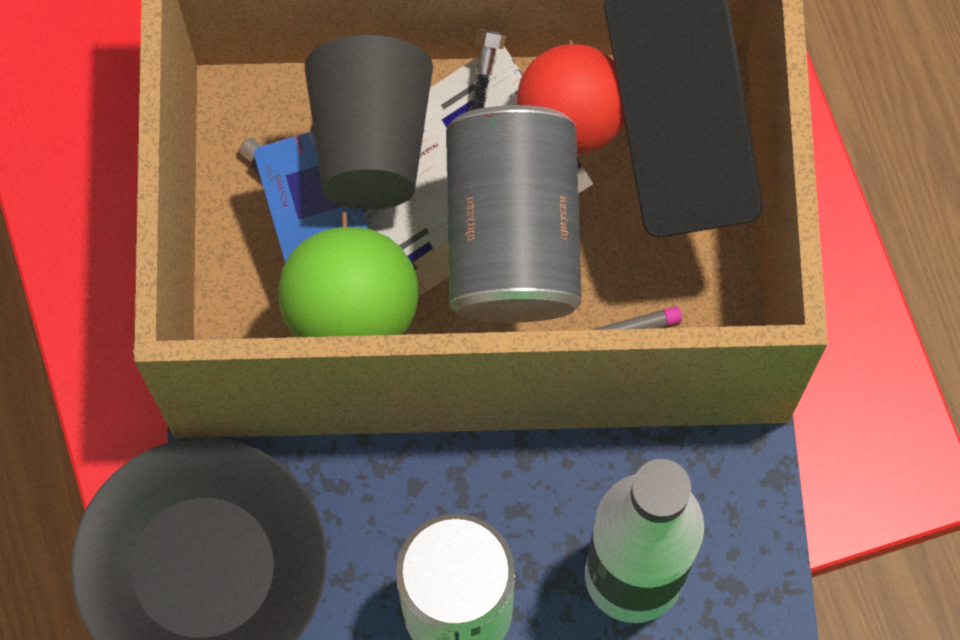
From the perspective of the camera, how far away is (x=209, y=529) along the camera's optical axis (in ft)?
4.59

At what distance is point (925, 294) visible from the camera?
211.7 centimetres

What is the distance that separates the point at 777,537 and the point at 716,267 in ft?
0.58

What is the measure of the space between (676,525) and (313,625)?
281 millimetres

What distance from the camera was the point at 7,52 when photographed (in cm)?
149.9

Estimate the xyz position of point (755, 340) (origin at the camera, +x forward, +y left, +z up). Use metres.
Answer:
(1.261, -0.151, -0.011)

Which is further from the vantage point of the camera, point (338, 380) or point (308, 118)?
point (308, 118)

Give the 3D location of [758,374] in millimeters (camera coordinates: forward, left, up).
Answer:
(1315, -159, -31)

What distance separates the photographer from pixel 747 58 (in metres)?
1.49

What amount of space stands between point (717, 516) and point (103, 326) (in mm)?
401

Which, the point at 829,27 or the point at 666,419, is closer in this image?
the point at 666,419

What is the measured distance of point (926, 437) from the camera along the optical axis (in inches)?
55.91

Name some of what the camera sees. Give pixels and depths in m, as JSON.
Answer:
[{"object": "bolt", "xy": [485, 64], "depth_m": 1.391}, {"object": "cup", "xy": [368, 118], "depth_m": 1.319}]

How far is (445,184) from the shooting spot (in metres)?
1.39

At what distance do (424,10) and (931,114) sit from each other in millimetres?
879

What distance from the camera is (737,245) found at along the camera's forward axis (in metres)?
1.45

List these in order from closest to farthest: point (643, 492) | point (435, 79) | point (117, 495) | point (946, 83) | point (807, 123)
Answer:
point (643, 492) < point (807, 123) < point (117, 495) < point (435, 79) < point (946, 83)

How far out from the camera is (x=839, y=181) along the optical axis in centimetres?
147.0
